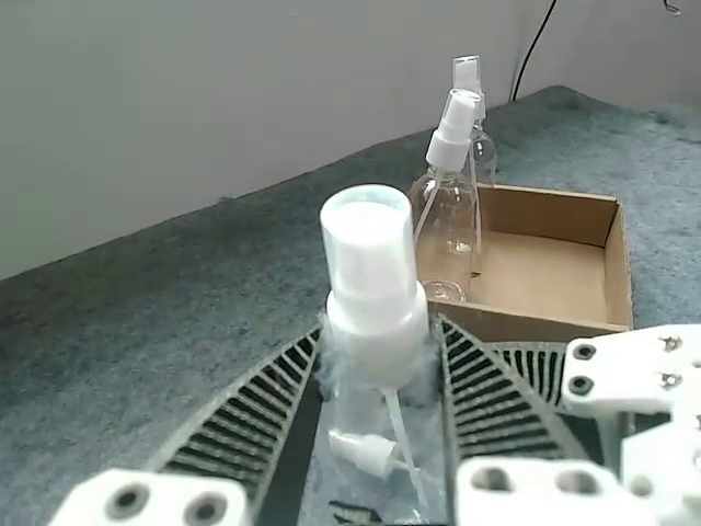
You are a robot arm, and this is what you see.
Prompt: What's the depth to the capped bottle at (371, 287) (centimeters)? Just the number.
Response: 11.3

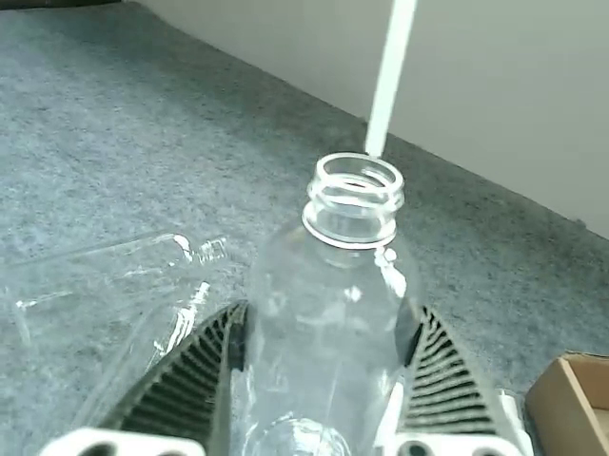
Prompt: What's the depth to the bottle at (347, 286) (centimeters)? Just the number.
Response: 10.1

